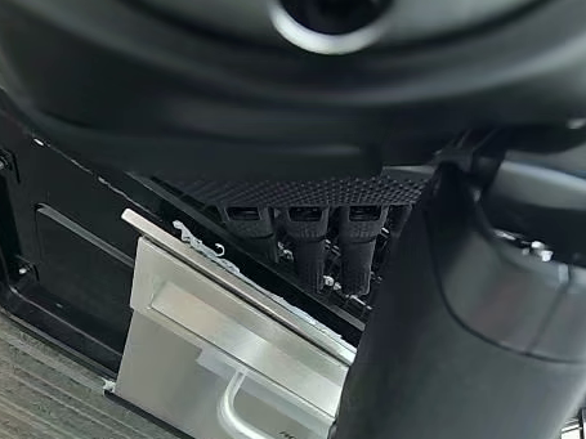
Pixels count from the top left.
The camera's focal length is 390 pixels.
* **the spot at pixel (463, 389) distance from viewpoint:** 6 centimetres
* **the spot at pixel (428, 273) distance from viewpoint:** 6 centimetres
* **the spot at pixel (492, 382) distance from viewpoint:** 6 centimetres
